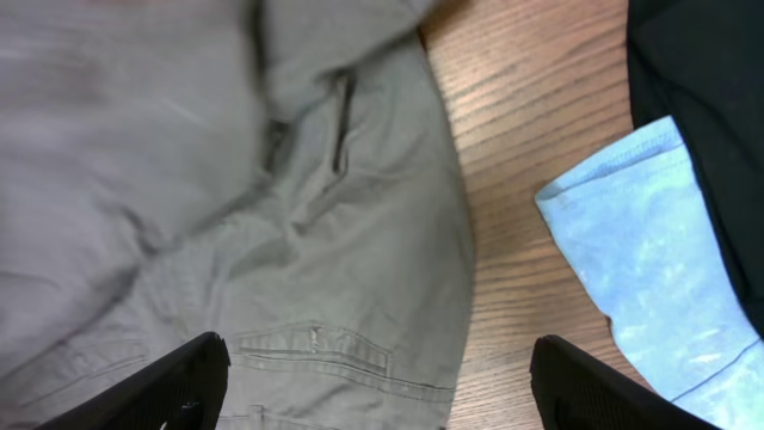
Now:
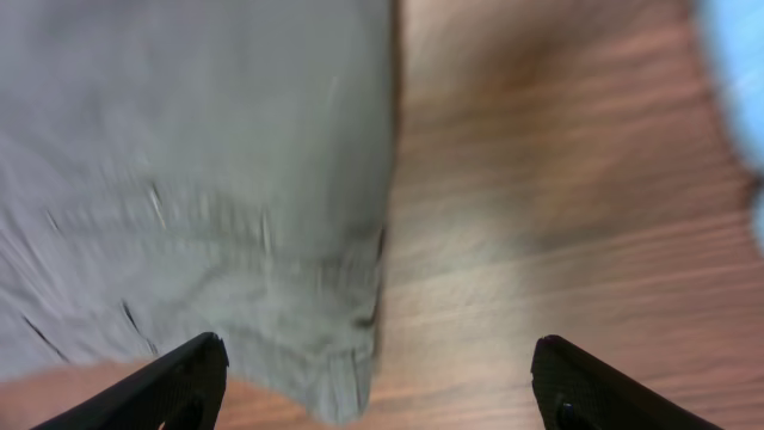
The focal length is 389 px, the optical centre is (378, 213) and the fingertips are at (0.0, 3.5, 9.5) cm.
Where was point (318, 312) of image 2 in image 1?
[414, 420]
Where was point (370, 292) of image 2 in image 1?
[449, 407]
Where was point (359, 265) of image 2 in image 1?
[446, 390]
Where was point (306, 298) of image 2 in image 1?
[408, 410]
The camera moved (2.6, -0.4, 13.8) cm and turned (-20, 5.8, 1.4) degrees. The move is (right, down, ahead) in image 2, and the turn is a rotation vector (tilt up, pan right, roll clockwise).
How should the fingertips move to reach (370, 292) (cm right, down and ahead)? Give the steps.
Same point in image 1: (449, 407)
Lens distortion: small, but there's too little parallax to triangulate reliably
Depth by eye ≈ 19.8 cm
Right of the camera = (x - centre x) · depth / focal length = (370 - 378) · 19.8 / 389 = -0.4 cm
Down from the camera = (y - centre y) · depth / focal length = (292 - 213) · 19.8 / 389 = 4.0 cm
From the fingertips = (right, down, depth) - fingertips = (-0.4, 4.0, 19.8) - (0.0, 3.5, 9.5) = (-0.4, 0.5, 10.3) cm
If I closed now, would that point be between the fingertips? no
